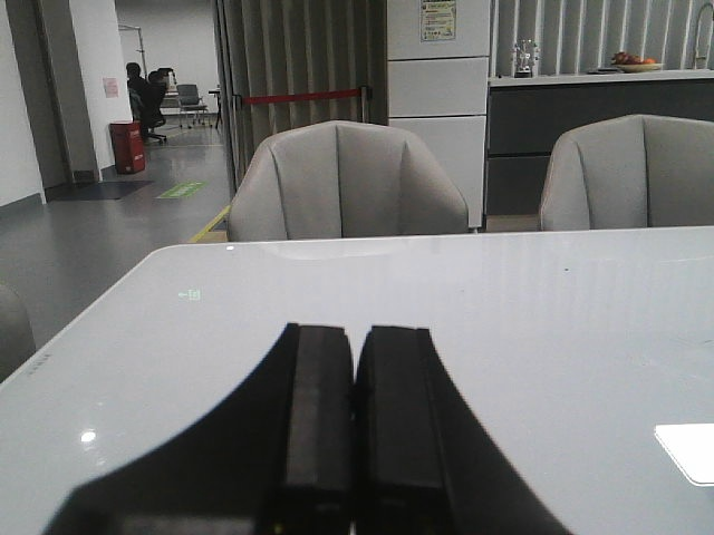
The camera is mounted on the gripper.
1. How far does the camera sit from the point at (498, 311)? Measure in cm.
63.2cm.
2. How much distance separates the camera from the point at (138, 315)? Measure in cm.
66.1cm.
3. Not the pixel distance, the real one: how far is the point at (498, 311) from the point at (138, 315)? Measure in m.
0.426m.
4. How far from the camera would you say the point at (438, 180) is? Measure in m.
1.151m.
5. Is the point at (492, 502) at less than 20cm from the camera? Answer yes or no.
Yes.
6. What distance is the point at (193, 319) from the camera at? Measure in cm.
64.5cm.
